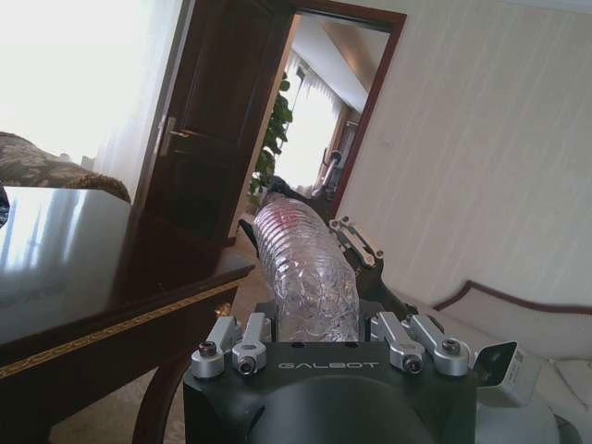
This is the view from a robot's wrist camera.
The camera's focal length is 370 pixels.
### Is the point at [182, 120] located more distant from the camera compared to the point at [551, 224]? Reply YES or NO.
YES

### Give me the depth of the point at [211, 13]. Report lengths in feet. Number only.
6.8

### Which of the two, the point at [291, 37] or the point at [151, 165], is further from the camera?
point at [291, 37]

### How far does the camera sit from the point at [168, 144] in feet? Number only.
7.1

